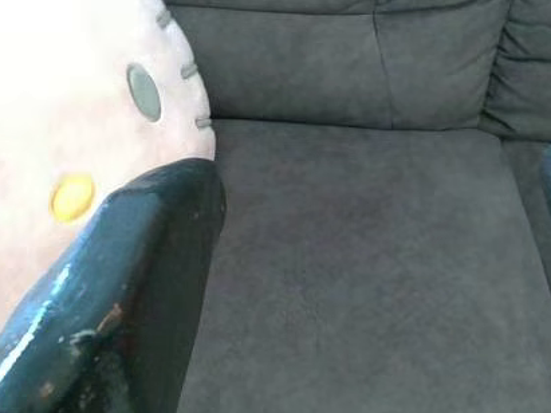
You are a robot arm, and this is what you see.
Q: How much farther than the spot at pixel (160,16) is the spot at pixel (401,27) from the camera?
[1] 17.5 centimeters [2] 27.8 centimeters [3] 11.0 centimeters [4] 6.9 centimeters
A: 3
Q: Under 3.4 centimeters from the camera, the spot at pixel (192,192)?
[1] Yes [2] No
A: 2
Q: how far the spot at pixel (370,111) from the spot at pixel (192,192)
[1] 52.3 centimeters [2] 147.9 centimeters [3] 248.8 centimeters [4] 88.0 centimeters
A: 1
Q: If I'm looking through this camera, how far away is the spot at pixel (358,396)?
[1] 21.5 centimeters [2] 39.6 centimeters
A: 2
